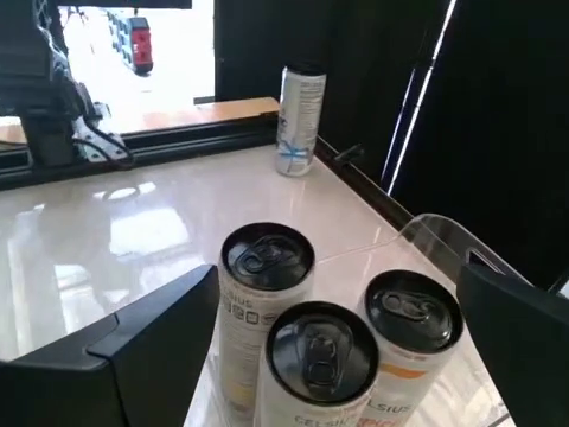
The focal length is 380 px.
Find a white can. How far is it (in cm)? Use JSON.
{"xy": [304, 83], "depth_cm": 49.6}
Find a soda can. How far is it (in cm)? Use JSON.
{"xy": [267, 260], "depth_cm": 22.1}
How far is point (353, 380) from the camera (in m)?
0.17
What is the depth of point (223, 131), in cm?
65.3
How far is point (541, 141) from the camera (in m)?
0.84
